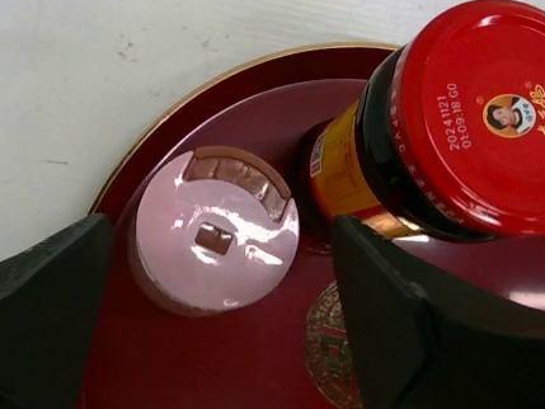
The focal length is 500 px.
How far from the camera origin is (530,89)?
13.6 cm

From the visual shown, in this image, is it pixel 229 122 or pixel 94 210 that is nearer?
pixel 94 210

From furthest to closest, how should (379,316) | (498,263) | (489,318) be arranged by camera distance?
1. (498,263)
2. (379,316)
3. (489,318)

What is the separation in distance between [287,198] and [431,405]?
7.7 centimetres

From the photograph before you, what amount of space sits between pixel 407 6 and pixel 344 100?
7.6cm

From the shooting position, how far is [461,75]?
0.431ft

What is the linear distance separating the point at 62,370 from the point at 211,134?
15.7cm

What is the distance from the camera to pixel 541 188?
0.133 metres

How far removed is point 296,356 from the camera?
0.249 metres

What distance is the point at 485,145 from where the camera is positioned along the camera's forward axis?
0.130 metres

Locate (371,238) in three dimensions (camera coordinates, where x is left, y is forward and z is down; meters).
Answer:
(-0.024, 0.123, 0.008)

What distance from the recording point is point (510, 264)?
283mm

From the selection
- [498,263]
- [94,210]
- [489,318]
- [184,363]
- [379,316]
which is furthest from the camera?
[498,263]

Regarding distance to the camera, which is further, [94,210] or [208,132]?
[208,132]

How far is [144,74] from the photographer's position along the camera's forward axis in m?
0.250

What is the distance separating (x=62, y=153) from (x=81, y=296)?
135 millimetres

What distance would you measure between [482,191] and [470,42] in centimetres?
4.0

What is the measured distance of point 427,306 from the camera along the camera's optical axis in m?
0.081

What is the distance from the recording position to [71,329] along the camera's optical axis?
0.117 m

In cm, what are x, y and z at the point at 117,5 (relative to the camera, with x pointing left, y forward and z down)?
(8.2, 25.1, -10.6)

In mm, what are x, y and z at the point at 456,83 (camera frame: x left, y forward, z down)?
(-48, 131, -32)

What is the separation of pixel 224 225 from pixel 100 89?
14.3cm

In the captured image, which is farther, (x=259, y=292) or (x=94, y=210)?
(x=94, y=210)
